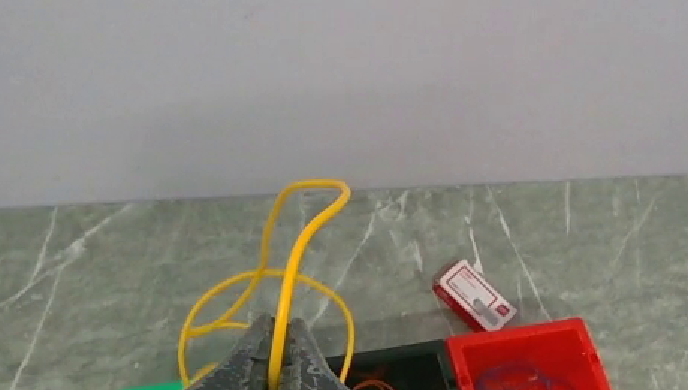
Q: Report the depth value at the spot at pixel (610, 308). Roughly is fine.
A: Looks like 25 in.
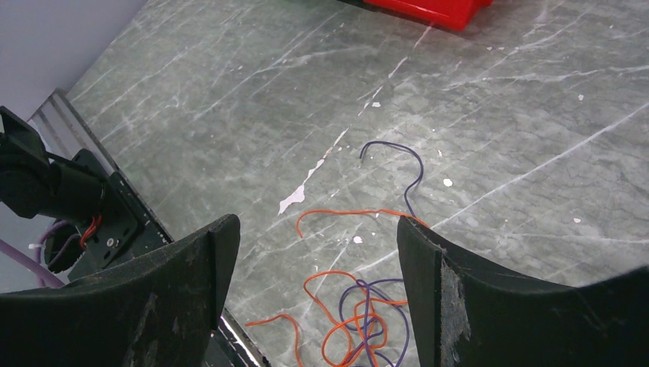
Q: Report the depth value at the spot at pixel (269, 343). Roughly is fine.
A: Looks like 12 in.
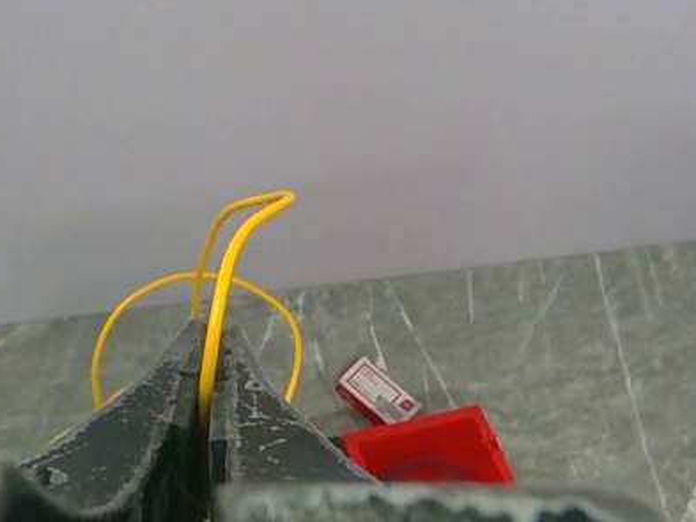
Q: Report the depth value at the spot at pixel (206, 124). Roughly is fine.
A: Looks like 22 in.
